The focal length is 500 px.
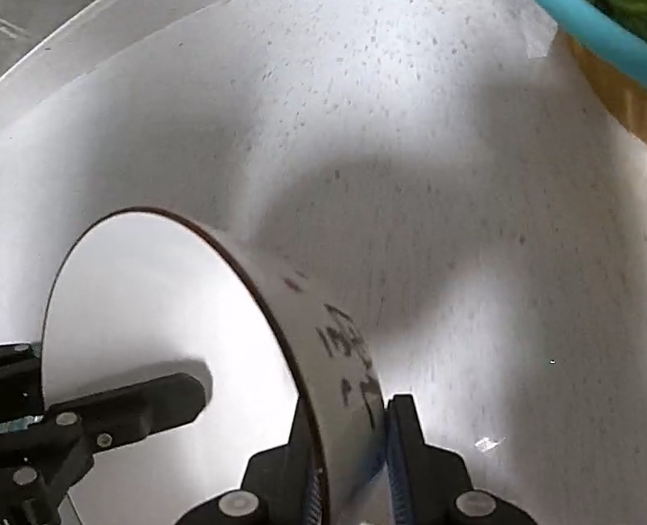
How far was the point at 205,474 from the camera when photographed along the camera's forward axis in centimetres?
16.1

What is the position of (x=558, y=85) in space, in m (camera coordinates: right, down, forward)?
(0.113, -0.088, 0.213)

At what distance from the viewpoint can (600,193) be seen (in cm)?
19.6

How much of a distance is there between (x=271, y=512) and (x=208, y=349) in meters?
0.087

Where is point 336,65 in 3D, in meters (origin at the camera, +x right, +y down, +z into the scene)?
(0.007, -0.118, 0.280)

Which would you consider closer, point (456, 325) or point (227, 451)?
point (227, 451)

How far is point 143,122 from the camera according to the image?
36.3 centimetres

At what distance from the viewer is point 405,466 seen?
0.087m

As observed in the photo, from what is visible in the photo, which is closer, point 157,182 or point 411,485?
point 411,485

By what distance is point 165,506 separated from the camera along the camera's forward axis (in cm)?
15.5

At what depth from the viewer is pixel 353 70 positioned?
273 mm

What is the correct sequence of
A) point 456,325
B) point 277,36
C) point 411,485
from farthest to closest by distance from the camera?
point 277,36
point 456,325
point 411,485

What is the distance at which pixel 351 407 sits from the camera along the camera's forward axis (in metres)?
0.102

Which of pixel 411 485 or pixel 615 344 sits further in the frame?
pixel 615 344

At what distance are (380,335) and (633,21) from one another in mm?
176

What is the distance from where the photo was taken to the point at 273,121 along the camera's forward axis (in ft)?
0.968

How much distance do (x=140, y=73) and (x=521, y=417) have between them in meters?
0.381

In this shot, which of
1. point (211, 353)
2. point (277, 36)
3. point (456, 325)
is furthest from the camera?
point (277, 36)

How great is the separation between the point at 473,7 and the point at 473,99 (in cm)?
6.1

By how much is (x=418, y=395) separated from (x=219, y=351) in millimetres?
106

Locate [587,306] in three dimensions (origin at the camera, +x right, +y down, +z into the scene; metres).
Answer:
(0.113, 0.018, 0.191)

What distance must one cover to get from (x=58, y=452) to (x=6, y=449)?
0.015 meters

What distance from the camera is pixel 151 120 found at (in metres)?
0.359
